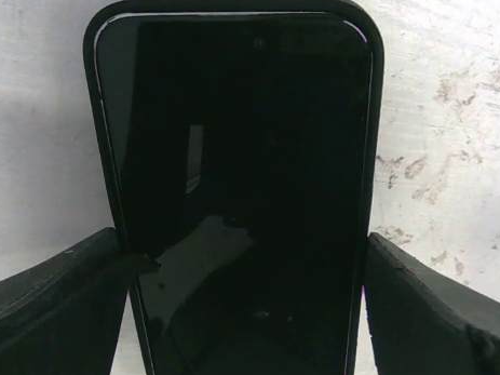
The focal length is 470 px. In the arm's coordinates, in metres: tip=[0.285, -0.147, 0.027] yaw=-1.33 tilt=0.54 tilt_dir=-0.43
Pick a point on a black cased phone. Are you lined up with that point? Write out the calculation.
Black cased phone: pixel (234, 137)
Spot straight below the gripper: (242, 240)
Error right in the picture: about -0.003 m
Error up in the picture: about 0.036 m
Picture right, in the arm's axes = (cos(yaw), sin(yaw)) = (cos(-1.33), sin(-1.33)) = (0.238, -0.971)
Picture up, in the arm's axes = (-sin(yaw), cos(yaw)) = (0.971, 0.238)
Move = error right * picture right + error up * picture up = -0.003 * (0.238, -0.971) + 0.036 * (0.971, 0.238) = (0.034, 0.011) m
New position = tip + move = (0.285, -0.147) + (0.034, 0.011) = (0.319, -0.136) m
Distance to move = sqrt(0.034^2 + 0.011^2) = 0.036 m
Lined up (within 0.02 m)? 0.036 >= 0.02, so no
